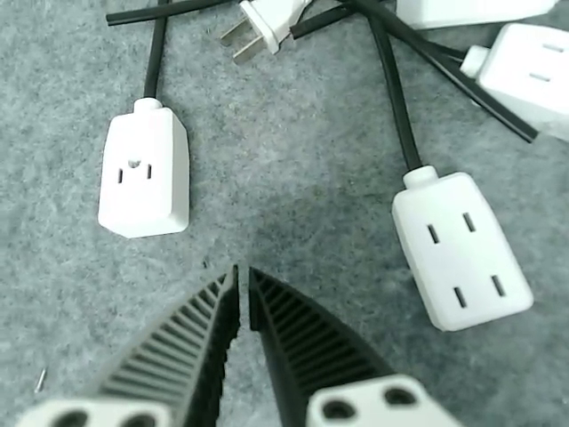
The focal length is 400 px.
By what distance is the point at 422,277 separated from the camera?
13.2cm

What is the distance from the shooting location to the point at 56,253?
0.582 feet

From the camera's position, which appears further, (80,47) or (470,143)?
(80,47)

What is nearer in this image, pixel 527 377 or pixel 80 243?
pixel 527 377

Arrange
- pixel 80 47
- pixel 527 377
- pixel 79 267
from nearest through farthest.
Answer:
pixel 527 377, pixel 79 267, pixel 80 47

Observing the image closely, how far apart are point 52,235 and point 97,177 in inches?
1.27

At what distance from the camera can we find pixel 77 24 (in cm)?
19.8

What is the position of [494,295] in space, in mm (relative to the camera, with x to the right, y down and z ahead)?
(66, 25, 125)

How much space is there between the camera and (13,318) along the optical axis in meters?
0.175

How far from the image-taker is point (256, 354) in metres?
0.155

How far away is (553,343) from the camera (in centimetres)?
13.9

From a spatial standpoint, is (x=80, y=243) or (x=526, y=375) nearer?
(x=526, y=375)

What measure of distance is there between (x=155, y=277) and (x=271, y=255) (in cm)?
5.0

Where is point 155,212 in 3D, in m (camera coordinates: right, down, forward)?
(-0.047, -0.001, 0.147)

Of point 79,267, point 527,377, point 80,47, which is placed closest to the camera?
point 527,377

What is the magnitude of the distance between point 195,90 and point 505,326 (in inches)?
6.14

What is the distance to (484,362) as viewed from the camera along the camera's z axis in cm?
14.1

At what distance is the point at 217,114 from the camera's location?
0.578 ft

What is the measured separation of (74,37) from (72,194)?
79 millimetres

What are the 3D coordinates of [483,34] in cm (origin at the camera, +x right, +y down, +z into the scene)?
(8.1, -7.3, 16.2)

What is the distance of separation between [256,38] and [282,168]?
0.057 m

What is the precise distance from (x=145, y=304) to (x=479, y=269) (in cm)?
12.7

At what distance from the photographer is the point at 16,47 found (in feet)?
0.662
